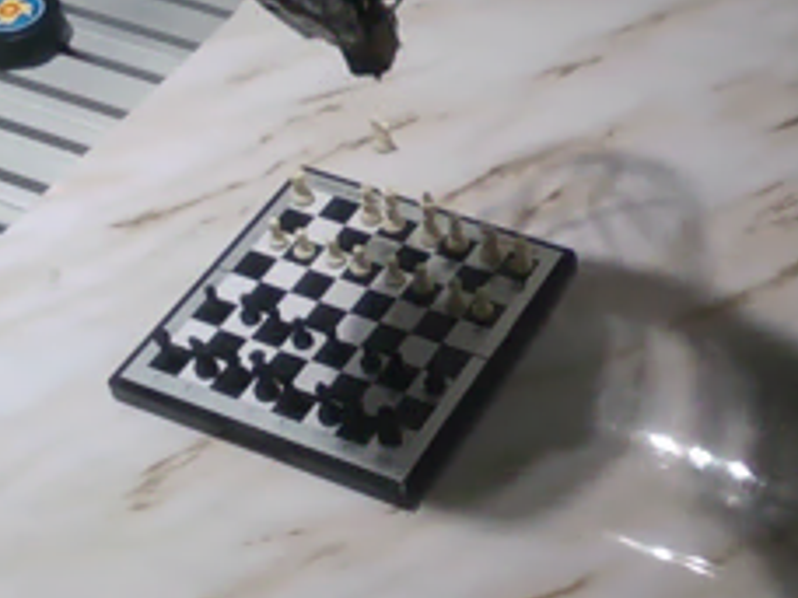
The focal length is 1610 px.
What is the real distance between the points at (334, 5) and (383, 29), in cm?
7.2
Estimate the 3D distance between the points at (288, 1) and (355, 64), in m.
0.078
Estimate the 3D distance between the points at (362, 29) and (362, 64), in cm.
1.8
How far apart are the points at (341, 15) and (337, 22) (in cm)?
0.5
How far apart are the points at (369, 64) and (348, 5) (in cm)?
3.7
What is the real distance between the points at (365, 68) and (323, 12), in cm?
6.4
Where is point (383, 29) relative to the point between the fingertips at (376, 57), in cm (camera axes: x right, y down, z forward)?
0.4, -1.4, -0.4
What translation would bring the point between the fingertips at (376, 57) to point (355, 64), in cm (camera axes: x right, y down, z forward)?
-0.8, 0.8, -2.0
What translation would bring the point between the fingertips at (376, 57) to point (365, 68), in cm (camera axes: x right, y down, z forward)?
-0.3, 1.0, -2.2
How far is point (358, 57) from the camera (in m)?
0.814
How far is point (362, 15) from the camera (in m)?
0.797
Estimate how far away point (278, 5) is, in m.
0.750
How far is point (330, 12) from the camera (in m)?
0.763
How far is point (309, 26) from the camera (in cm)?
78.1
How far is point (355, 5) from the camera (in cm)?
79.0
